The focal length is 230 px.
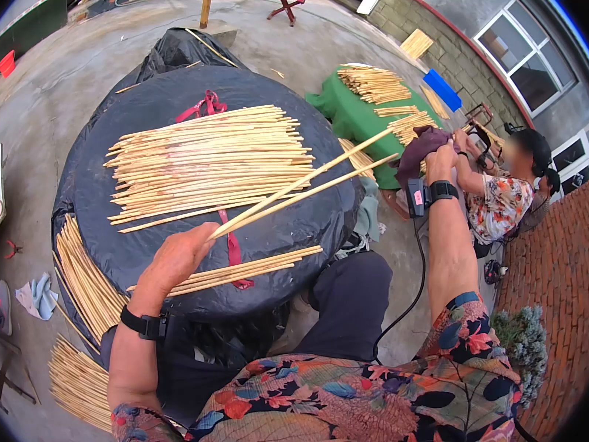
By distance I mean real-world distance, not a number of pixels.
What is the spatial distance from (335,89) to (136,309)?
1.204 m

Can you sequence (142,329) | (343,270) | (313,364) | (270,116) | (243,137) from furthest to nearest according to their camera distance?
(270,116) > (243,137) > (343,270) > (313,364) > (142,329)

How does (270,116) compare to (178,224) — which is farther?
(270,116)

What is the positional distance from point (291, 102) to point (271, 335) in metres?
0.842

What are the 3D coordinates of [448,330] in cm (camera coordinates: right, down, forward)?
(18.2, 12.7, 19.7)

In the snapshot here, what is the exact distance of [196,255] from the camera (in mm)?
314

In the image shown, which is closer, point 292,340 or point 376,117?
point 292,340

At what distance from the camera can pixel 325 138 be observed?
76.2cm

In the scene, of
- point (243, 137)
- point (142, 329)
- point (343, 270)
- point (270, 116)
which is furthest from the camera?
point (270, 116)

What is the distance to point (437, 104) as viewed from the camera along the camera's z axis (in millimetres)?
1930

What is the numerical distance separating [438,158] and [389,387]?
1.302 ft

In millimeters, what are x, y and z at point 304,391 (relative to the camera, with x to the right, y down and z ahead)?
(16, 214, 225)

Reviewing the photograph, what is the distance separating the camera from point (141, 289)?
260mm

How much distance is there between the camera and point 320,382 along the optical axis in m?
0.238

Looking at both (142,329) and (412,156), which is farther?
(412,156)

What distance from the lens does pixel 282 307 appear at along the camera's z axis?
0.780 meters

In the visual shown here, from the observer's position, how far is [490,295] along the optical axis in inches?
49.20

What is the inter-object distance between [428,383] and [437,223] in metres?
0.252

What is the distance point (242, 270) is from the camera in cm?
54.1

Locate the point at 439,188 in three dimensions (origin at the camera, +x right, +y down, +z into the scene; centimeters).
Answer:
(25.4, -5.5, 33.5)

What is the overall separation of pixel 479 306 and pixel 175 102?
2.932 feet

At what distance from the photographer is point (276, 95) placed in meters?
0.763

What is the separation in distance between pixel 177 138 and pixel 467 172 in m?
1.058
